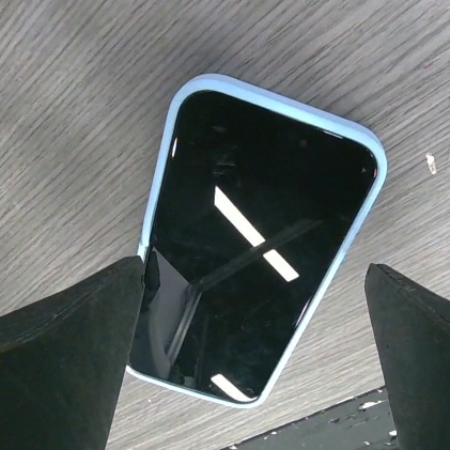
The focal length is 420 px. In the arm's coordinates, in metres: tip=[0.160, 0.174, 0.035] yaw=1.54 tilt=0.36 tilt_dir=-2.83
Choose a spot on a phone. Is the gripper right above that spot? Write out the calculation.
Phone: pixel (267, 182)
Where the gripper would land: (258, 252)
Error right in the image ≈ 0.004 m
Error up in the image ≈ 0.030 m
Image right, in the arm's axes = (cos(yaw), sin(yaw)) = (cos(1.54), sin(1.54)) = (0.031, 1.000)
Image up, in the arm's axes = (-sin(yaw), cos(yaw)) = (-1.000, 0.031)
Move = error right * image right + error up * image up = 0.004 * (0.031, 1.000) + 0.030 * (-1.000, 0.031) = (-0.030, 0.005) m
New position = tip + move = (0.160, 0.174) + (-0.030, 0.005) = (0.130, 0.179) m
Distance to move = sqrt((-0.030)^2 + 0.005^2) = 0.030 m
Lined up (within 0.02 m)? 0.030 >= 0.02, so no
